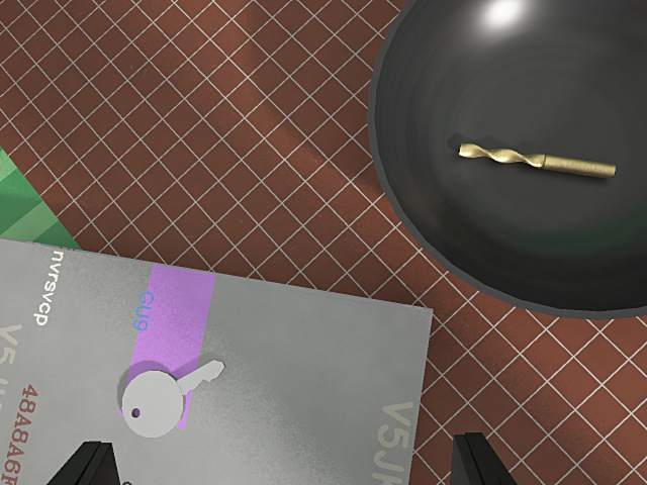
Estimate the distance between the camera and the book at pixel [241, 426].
Along the camera's viewing axis, the book at pixel [241, 426] is 21.6 cm out.

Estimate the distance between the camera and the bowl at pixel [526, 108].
Along the camera's viewing axis, the bowl at pixel [526, 108] is 23.5 cm out.

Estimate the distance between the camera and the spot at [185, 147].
Along the camera's viewing axis, the spot at [185, 147] is 26.1 cm out.

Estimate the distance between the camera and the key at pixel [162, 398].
Along the camera's viewing axis, the key at pixel [162, 398] is 21.9 cm out.

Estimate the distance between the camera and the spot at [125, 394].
Along the camera's viewing axis, the spot at [125, 394] is 22.2 cm out.

